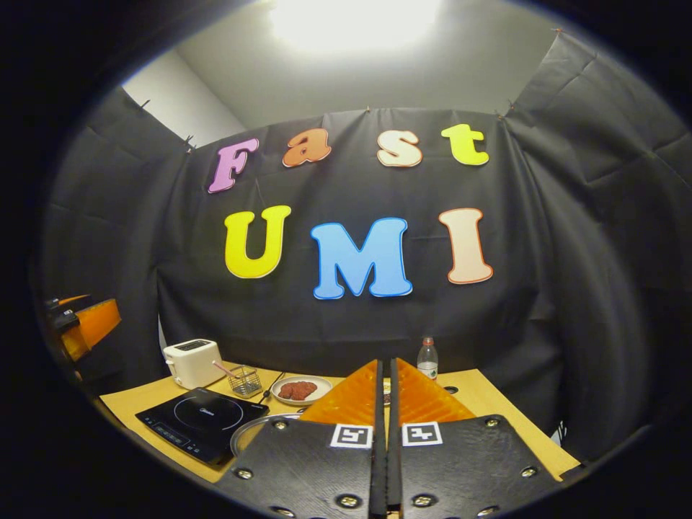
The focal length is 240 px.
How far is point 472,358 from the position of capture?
660mm

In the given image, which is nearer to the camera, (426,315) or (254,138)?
(426,315)

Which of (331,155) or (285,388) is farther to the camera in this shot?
(331,155)

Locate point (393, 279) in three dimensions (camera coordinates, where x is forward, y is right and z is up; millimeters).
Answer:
(775, 159, -77)

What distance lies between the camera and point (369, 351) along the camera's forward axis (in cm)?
74.5

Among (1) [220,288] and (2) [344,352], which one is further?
(1) [220,288]

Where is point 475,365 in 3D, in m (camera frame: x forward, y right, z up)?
(0.654, 0.445, -0.431)

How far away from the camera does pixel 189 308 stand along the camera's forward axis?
2.856 feet

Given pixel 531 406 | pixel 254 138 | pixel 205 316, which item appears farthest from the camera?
pixel 254 138

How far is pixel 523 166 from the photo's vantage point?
27.66 inches

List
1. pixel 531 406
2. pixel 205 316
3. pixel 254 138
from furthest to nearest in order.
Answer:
pixel 254 138
pixel 205 316
pixel 531 406

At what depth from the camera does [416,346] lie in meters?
0.714

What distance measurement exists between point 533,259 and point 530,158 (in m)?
0.518

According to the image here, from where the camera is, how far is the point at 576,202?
472mm

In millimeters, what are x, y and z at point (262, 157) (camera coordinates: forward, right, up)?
(1016, -441, 574)

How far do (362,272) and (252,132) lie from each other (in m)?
1.073

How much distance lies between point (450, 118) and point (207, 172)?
127.2cm

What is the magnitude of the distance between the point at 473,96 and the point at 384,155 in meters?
2.040

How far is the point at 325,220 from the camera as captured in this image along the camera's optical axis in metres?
0.873

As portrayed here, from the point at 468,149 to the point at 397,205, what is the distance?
46.9cm

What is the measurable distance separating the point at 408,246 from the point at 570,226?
23.63 inches

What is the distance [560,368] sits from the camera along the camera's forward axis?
45.9 centimetres

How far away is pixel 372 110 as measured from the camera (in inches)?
38.29
